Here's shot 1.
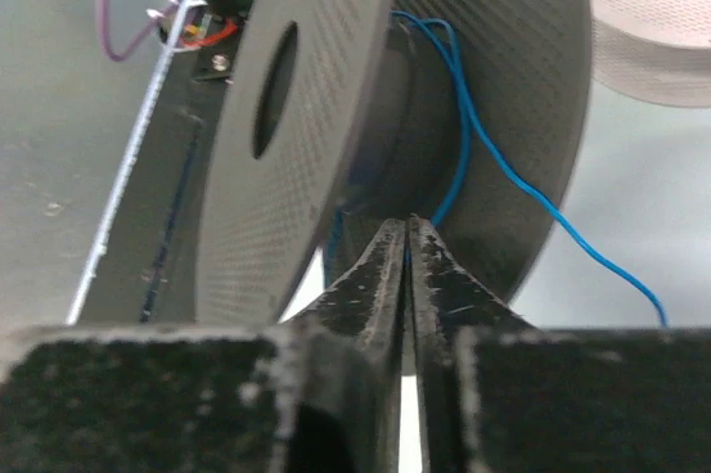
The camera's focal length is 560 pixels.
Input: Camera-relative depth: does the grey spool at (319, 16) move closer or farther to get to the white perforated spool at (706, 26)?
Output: Farther
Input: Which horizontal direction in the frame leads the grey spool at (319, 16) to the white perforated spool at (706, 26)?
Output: Right
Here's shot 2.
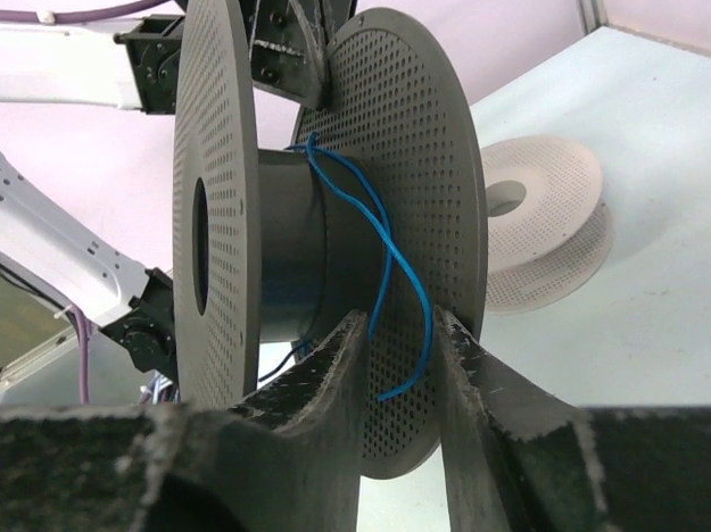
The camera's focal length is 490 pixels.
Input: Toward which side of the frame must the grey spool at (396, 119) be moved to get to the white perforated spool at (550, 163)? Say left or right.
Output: Right
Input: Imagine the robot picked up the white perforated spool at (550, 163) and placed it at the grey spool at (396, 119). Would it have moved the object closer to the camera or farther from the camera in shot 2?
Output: Closer
